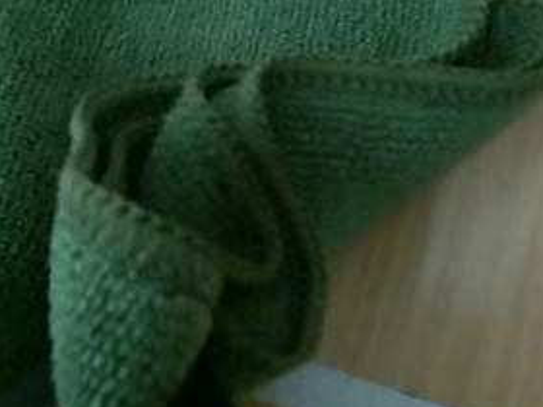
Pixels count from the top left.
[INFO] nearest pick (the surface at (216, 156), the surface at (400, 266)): the surface at (216, 156)
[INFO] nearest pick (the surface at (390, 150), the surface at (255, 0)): the surface at (390, 150)
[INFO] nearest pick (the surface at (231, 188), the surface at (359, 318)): the surface at (231, 188)
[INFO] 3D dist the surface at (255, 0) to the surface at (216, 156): 1.7 in
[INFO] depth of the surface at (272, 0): 5.6 in
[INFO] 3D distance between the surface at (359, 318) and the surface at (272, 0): 2.7 in
